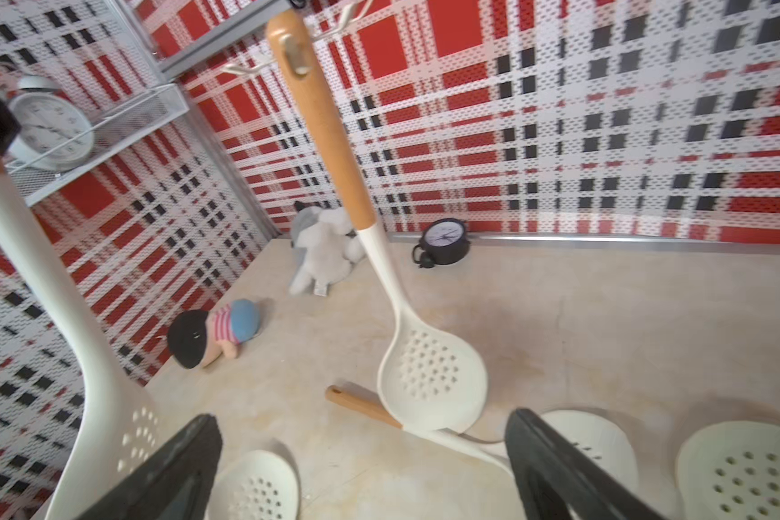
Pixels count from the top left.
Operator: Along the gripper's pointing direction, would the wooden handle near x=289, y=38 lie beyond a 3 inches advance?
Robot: yes
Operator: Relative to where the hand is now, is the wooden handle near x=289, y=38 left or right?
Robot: left
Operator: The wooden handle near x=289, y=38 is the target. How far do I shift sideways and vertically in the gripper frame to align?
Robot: 1.5 inches to the left, 4.5 inches up
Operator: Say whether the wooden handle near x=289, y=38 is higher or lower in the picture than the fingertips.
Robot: higher
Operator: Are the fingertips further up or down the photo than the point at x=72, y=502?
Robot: up
